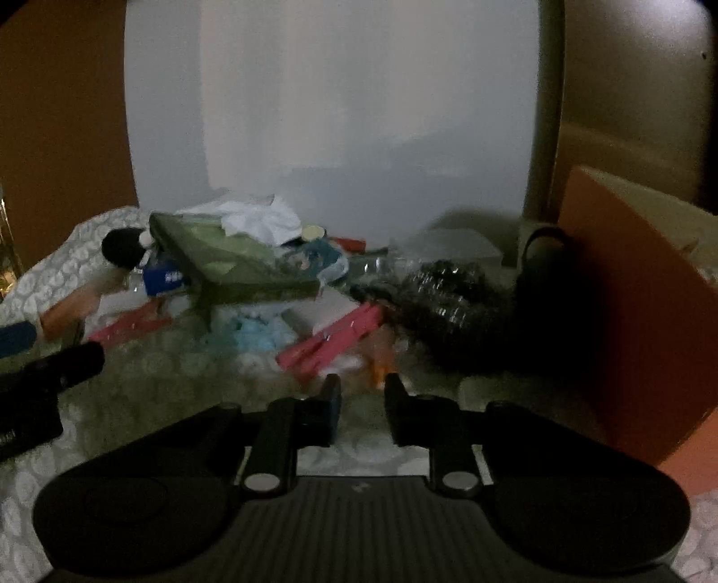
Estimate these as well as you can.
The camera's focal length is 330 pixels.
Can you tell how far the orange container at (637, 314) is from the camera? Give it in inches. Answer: 3.9 in
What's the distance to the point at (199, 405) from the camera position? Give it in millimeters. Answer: 146 mm
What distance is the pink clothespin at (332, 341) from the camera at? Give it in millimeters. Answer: 173 mm
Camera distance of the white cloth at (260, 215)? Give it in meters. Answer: 0.262 m
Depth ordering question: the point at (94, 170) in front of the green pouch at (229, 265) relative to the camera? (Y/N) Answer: N
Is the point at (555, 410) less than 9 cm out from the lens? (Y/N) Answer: N
